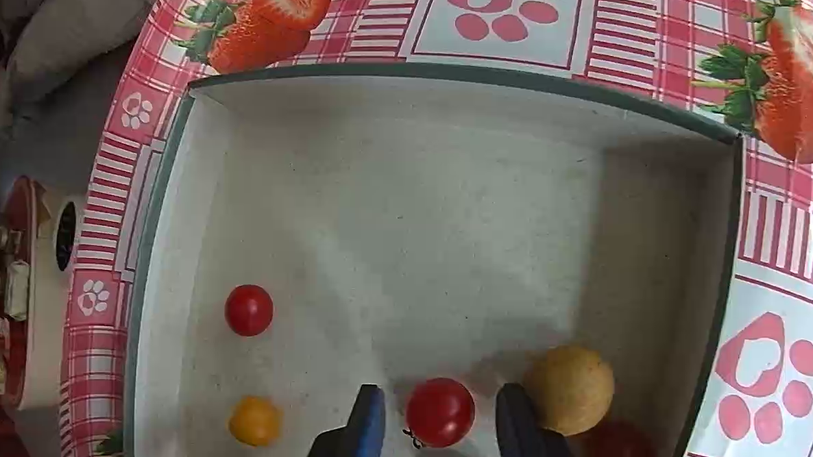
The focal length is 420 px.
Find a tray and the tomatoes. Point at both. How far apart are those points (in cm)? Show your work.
Tray: pixel (449, 208), depth: about 14.4 cm
Tomatoes: pixel (440, 412), depth: about 12.2 cm
Difference in the image plane: about 6.5 cm
Depth difference = 14.4 - 12.2 = 2.2 cm
Straight-line distance = sqrt(difference in the image plane^2 + depth difference^2) = sqrt(6.5^2 + 2.2^2) = 6.9 cm
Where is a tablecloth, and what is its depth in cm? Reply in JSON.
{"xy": [504, 3], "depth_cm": 14.6}
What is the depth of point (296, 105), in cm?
15.4
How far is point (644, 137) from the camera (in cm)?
11.1
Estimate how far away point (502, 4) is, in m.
0.146
